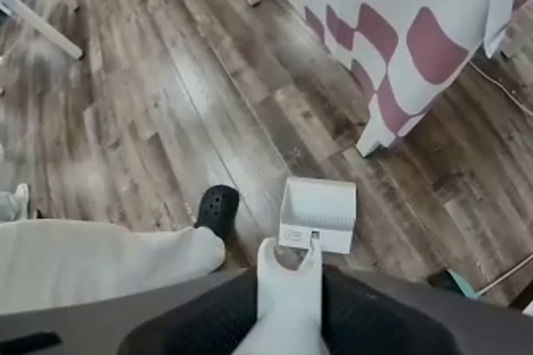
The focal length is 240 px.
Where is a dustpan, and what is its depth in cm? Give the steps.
Pixel: (318, 214)
Opposite edges: (280, 210), (355, 219)
Span in pixels = √((355 − 280)² + (219 − 210)²) = 76 px
True span ≈ 24.8 cm
Distance from the camera = focal length × true span / span in pixels = 240 × 24.8 / 76 = 78.3 cm
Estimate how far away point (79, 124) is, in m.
1.030
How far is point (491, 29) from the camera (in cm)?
16.0
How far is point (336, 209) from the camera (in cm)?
76.1
